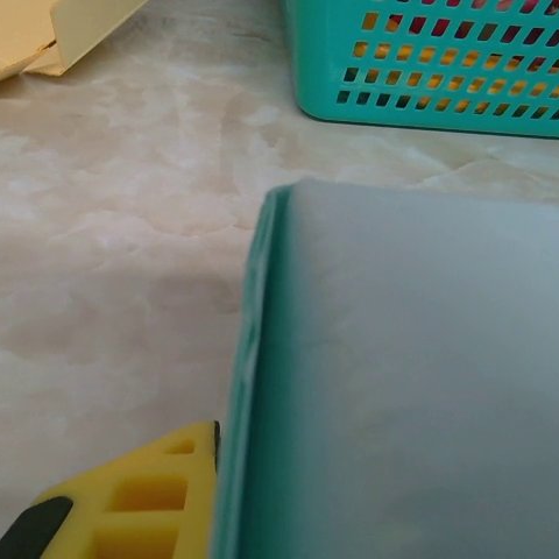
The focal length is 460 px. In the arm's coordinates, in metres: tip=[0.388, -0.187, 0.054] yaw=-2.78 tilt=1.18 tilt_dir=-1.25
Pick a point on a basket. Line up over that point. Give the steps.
Basket: pixel (500, 66)
Where the gripper would land: (214, 508)
Gap right in the picture ~ 0.127 m
Gap up in the picture ~ 0.185 m
Picture right, in the arm's axes = (cos(yaw), sin(yaw)) = (cos(-2.78), sin(-2.78)) = (-0.935, -0.354)
Picture up, in the arm's axes = (-sin(yaw), cos(yaw)) = (0.354, -0.935)
Move = gap right * picture right + gap up * picture up = 0.127 * (-0.935, -0.354) + 0.185 * (0.354, -0.935) = (-0.053, -0.218) m
New position = tip + move = (0.388, -0.187) + (-0.053, -0.218) = (0.335, -0.405) m
Distance to move = sqrt((-0.053)**2 + (-0.218)**2) = 0.224 m
Lined up to begin with (within 0.02 m)? 0.224 >= 0.02, so no
